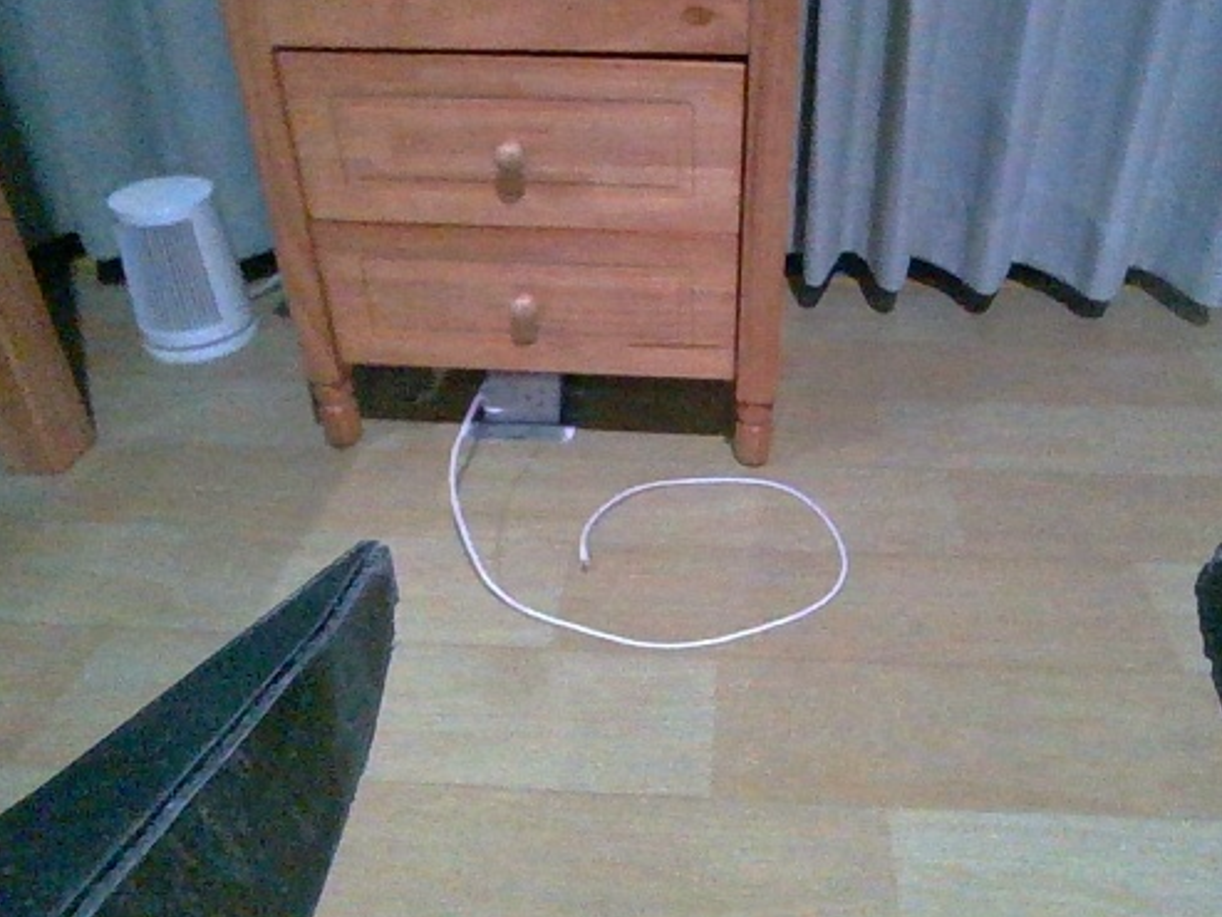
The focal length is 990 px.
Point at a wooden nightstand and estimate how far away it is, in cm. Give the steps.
Location: (524, 112)
Endpoints: (256, 148), (788, 173)
Size in pixels = sqrt((788 - 256)^2 + (173 - 148)^2) = 533 px
True size: about 44.5 cm
Distance = focal length * true size / size in pixels = 990 * 44.5 / 533 = 82.7 cm
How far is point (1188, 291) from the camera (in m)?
1.10
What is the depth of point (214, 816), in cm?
7.1
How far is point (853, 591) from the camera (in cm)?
86.0
